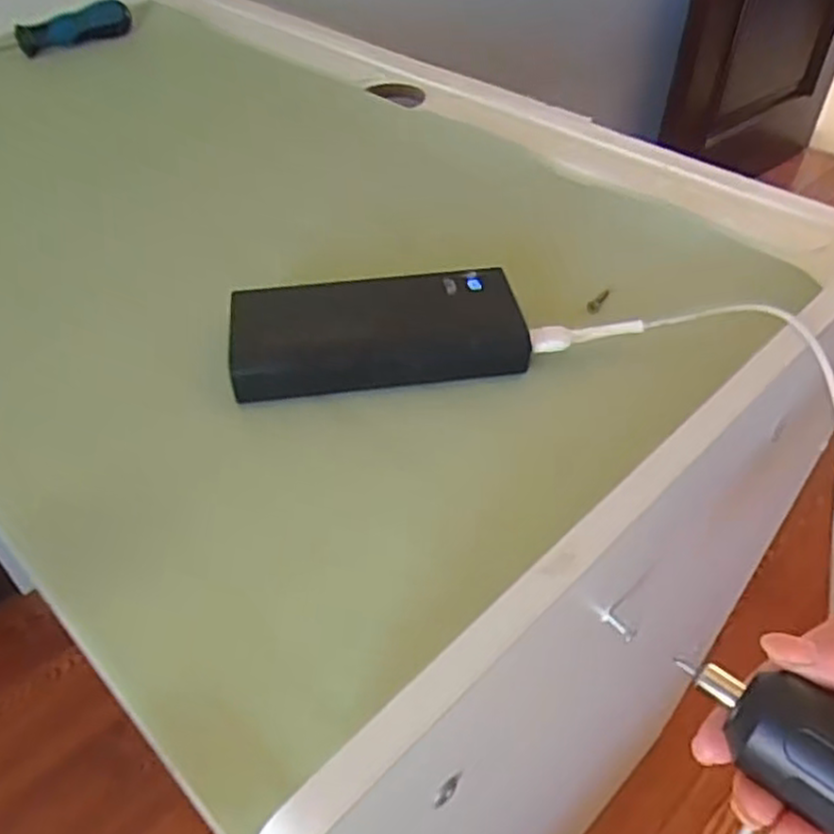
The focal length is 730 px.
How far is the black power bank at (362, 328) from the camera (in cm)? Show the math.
Opposite edges: (228, 348), (523, 316)
Real span ≈ 14.7 cm
Span in the image = √((523 - 228)² + (348 - 316)²) = 297 px
Distance = focal length × real span / span in the image = 730 × 14.7 / 297 = 36.1 cm
